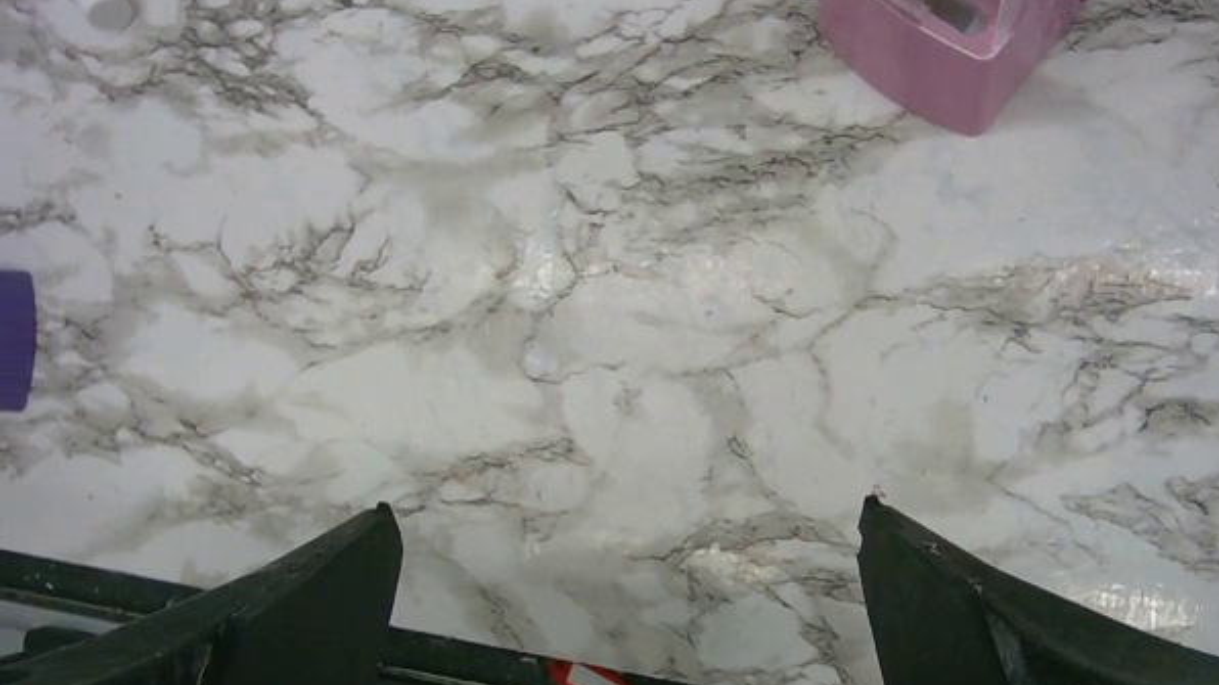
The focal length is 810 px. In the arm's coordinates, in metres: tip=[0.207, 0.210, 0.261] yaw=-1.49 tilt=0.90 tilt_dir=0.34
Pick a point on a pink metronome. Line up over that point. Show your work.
Pink metronome: pixel (943, 15)
Spot straight below the gripper: (805, 456)
Error right in the image ~ 0.062 m
Error up in the image ~ 0.168 m
Image right, in the arm's axes = (cos(yaw), sin(yaw)) = (cos(-1.49), sin(-1.49)) = (0.081, -0.997)
Image up, in the arm's axes = (-sin(yaw), cos(yaw)) = (0.997, 0.081)
Move = error right * image right + error up * image up = 0.062 * (0.081, -0.997) + 0.168 * (0.997, 0.081) = (0.173, -0.048) m
New position = tip + move = (0.207, 0.210) + (0.173, -0.048) = (0.380, 0.162) m
Length of the move = sqrt(0.173**2 + (-0.048)**2) = 0.180 m
Lined up before moving (within 0.02 m)? 0.180 >= 0.02, so no
